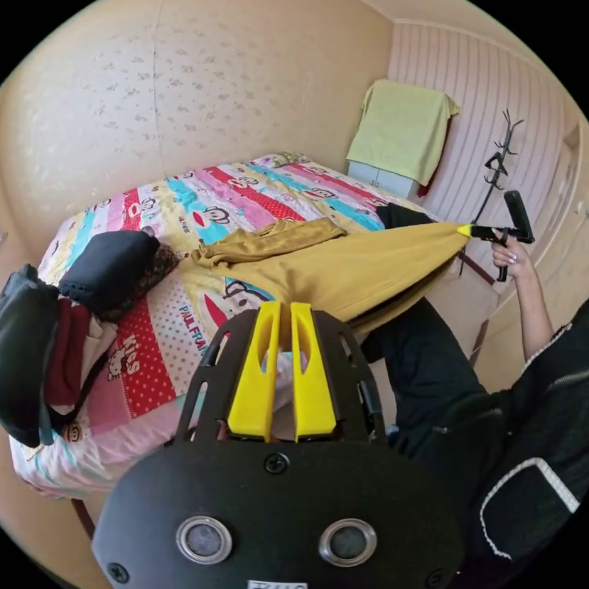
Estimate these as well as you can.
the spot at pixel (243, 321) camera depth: 10.3 centimetres
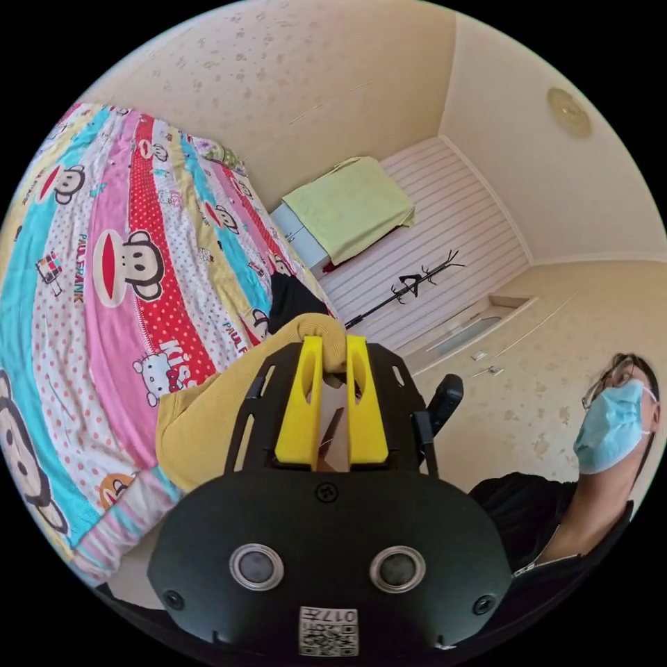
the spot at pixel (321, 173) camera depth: 173.7 centimetres
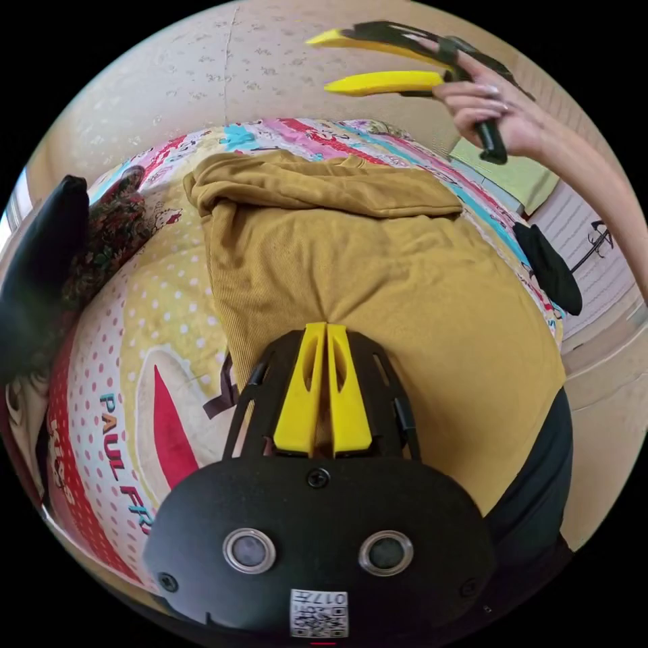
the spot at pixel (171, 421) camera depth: 9.6 centimetres
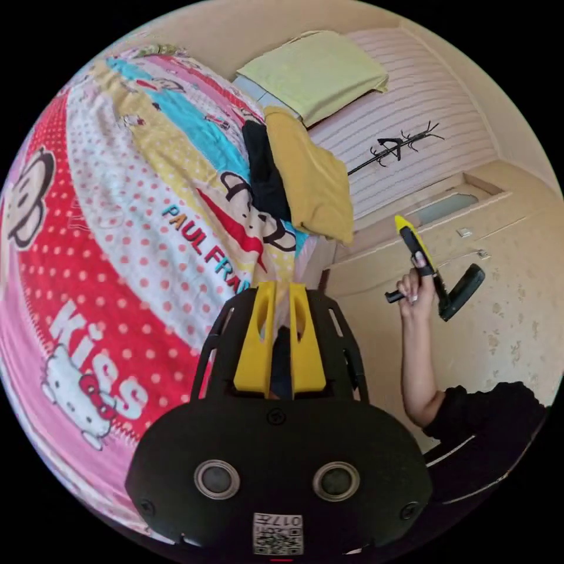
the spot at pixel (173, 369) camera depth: 10.6 centimetres
